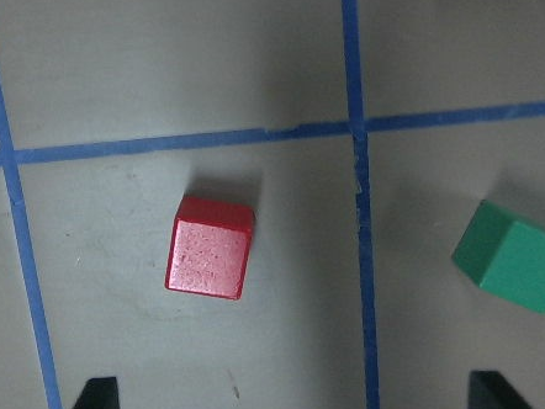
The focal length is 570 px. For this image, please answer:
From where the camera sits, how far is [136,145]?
38.0 cm

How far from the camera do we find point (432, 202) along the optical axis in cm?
40.4

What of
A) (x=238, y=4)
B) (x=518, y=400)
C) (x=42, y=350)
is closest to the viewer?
(x=518, y=400)

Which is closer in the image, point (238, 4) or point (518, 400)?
point (518, 400)

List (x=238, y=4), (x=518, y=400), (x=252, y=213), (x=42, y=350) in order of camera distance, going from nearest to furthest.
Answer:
(x=518, y=400) → (x=238, y=4) → (x=252, y=213) → (x=42, y=350)

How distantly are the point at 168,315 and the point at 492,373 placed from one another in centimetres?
30.4

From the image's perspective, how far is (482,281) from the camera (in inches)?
14.41

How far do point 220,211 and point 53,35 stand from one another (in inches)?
6.15

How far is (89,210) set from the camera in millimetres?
391

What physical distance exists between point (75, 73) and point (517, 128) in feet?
0.974

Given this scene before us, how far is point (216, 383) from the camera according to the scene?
0.434 metres

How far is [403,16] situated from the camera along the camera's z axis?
368mm

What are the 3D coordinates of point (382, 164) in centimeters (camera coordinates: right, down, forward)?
(7.5, -2.8, 39.4)

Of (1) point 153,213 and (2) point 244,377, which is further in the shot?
(2) point 244,377

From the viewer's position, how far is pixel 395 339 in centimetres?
43.2

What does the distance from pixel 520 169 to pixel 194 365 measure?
272 millimetres

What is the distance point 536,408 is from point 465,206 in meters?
0.176

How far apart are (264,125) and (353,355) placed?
7.30 inches

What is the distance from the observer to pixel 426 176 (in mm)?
399

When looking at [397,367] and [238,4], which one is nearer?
[238,4]

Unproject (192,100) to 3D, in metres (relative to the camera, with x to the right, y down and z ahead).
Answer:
(-0.053, -0.069, 0.375)

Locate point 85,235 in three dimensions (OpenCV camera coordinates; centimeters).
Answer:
(-13.1, 2.2, 39.6)

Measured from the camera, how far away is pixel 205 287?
36.0cm
